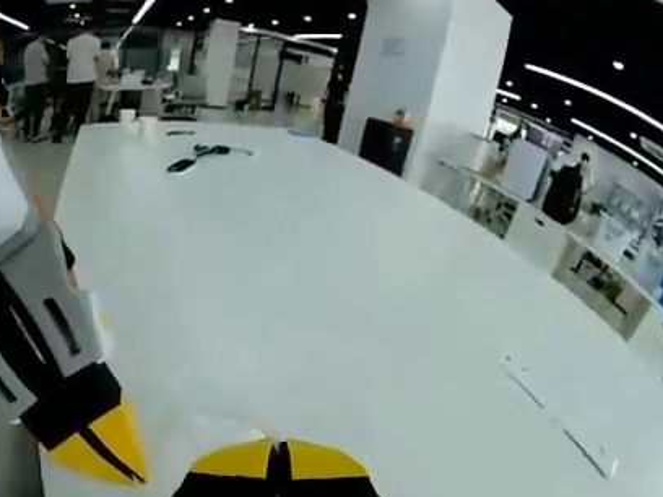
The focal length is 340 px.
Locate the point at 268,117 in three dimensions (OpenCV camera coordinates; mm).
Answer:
(-1097, -2465, 6000)

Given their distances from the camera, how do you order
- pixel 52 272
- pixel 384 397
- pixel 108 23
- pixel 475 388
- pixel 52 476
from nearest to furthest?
pixel 52 272 < pixel 52 476 < pixel 384 397 < pixel 475 388 < pixel 108 23

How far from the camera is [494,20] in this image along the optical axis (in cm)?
241.5

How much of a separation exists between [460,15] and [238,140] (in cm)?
232.2

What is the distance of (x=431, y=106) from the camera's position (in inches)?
96.81

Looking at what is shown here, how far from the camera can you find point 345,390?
1.126 feet

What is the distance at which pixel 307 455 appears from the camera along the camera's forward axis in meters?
0.090

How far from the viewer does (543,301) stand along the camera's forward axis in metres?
0.721

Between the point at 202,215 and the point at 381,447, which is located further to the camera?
the point at 202,215

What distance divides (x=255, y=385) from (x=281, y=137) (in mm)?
1400

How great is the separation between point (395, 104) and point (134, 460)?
2966 millimetres

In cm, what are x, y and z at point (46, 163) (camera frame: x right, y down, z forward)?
(-296.1, -99.9, 261.8)

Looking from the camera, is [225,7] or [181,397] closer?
[181,397]

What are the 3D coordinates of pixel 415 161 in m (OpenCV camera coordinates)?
(0.680, -0.692, 2.621)

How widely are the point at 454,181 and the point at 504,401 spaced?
2.757m

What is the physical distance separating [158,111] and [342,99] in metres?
2.878

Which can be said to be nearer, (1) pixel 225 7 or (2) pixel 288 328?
(2) pixel 288 328

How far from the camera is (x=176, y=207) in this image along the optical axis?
617 millimetres

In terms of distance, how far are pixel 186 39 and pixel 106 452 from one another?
7.199 m

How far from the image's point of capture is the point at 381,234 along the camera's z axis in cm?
76.0

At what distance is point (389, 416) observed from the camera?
0.326m

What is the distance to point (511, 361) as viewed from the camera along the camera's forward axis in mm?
471

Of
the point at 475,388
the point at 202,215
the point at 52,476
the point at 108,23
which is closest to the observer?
the point at 52,476
